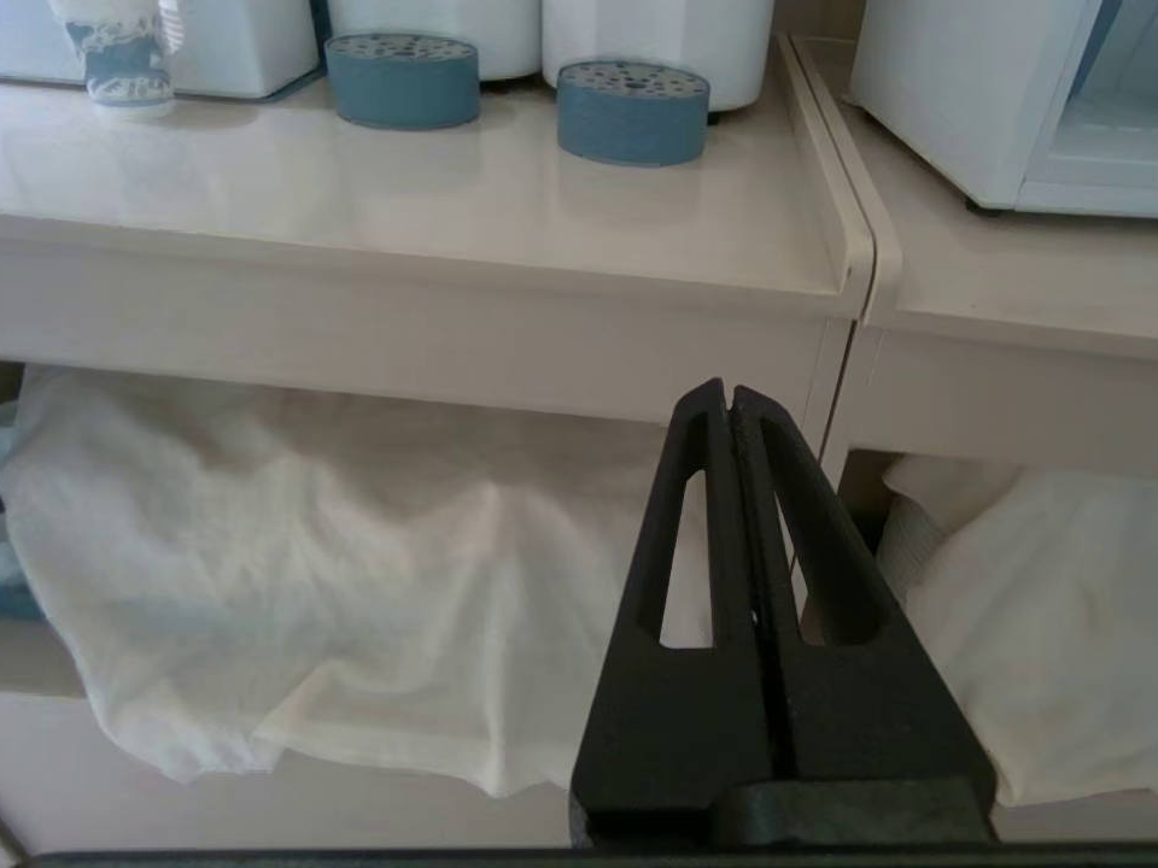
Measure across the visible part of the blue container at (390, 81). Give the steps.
Physical size ≈ 11.4 cm
Opposite edges: (331, 81), (478, 81)
Size in the image = 478 − 331 = 147 px
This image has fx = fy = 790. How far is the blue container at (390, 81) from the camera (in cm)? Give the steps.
Depth = focal length × physical size / size in the image = 790 × 11.4 / 147 = 61.3 cm
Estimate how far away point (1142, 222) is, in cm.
58.9
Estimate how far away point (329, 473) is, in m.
0.718
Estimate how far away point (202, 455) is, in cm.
75.8
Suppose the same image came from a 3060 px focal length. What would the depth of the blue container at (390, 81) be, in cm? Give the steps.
Depth = focal length × physical size / size in the image = 3060 × 11.4 / 147 = 237.3 cm
